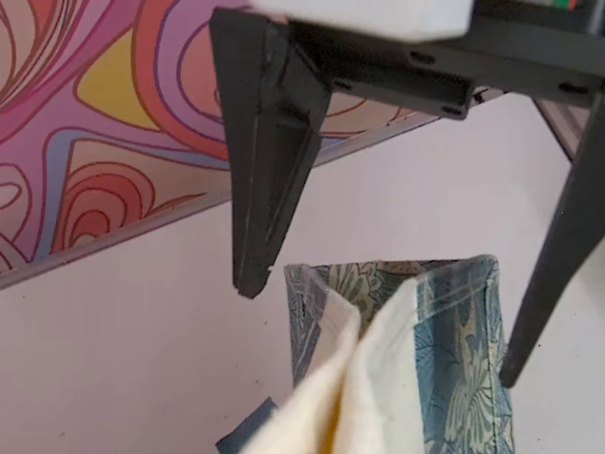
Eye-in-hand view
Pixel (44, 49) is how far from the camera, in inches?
In camera coordinates, pixel (44, 49) has a depth of 24.4 in.
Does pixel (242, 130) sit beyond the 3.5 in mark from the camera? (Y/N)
Y.
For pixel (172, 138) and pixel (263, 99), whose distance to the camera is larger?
Of pixel (172, 138) and pixel (263, 99), the one with the larger depth is pixel (172, 138).
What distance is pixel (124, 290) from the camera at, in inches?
Pixel (124, 290) has a depth from the camera of 26.3 in.
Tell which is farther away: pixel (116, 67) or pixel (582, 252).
When pixel (116, 67) and pixel (582, 252) are compared by camera distance, the farther is pixel (116, 67).
